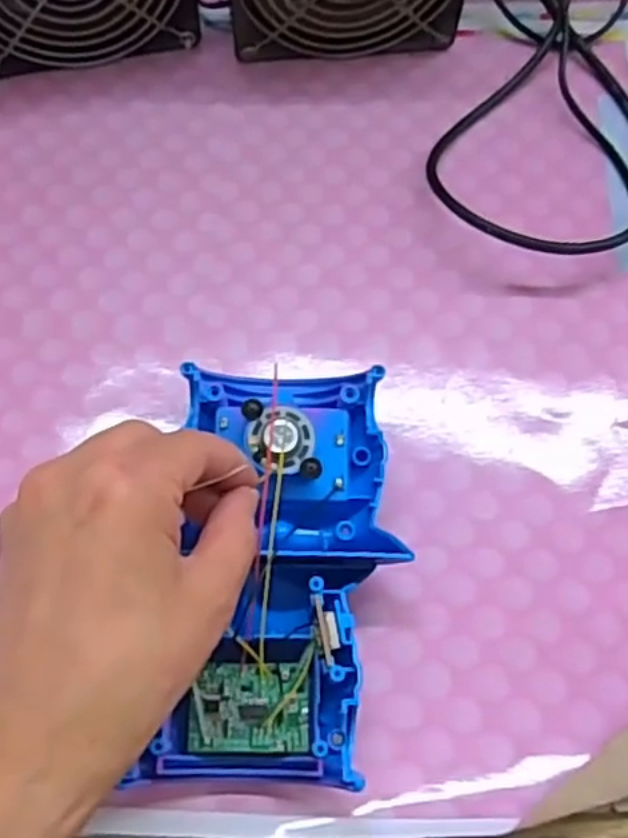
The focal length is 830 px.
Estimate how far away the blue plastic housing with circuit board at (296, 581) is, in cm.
31.3
